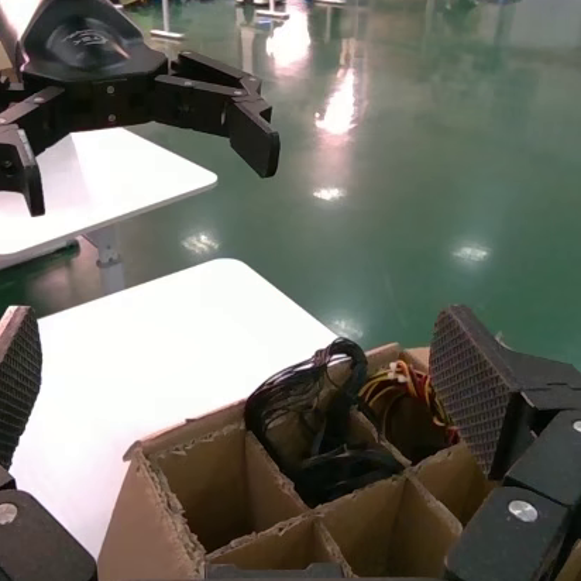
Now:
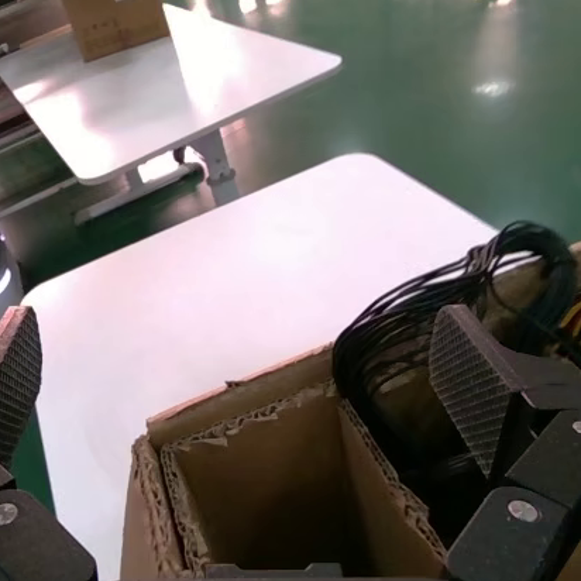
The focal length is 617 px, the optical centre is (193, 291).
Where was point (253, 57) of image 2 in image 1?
[144, 162]
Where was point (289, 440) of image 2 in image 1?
[216, 455]
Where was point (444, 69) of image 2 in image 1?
[290, 180]
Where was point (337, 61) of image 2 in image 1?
[214, 178]
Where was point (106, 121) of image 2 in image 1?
[11, 203]
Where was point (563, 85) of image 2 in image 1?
[380, 206]
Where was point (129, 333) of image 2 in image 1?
[47, 392]
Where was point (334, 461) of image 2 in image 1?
[238, 469]
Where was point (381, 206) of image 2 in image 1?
[247, 303]
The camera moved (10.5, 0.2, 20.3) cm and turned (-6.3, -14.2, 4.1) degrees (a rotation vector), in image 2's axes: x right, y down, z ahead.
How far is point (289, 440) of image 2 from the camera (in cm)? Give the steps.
In image 1: (216, 455)
Lens distortion: small
Without the rotation = (216, 455) rotated by (6.3, 14.2, -4.1) degrees = (381, 382)
Parallax in x = 381 − 289 = 92 px
Pixels from centre = 381 − 193 = 188 px
Depth = (focal length × move right − pixels from centre × move ahead) / parallax = (617 × 10.5 − 188 × 20.3) / 92 = (6478.5 − 3816.4) / 92 = 2662.1 / 92 = 28.9 cm
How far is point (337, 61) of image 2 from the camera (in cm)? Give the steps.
In image 1: (214, 178)
Lens distortion: small
Without the rotation = (214, 178) rotated by (6.3, 14.2, -4.1) degrees = (363, 93)
Parallax in y = 93 − 61 = 32 px
Pixels from centre = 93 − 291 = -198 px
Depth = (focal length × move down − pixels from centre × move ahead) / parallax = (617 × 0.2 − (-198) × 20.3) / 32 = (123.4 − (-4019.4)) / 32 = 4142.8 / 32 = 129.5 cm
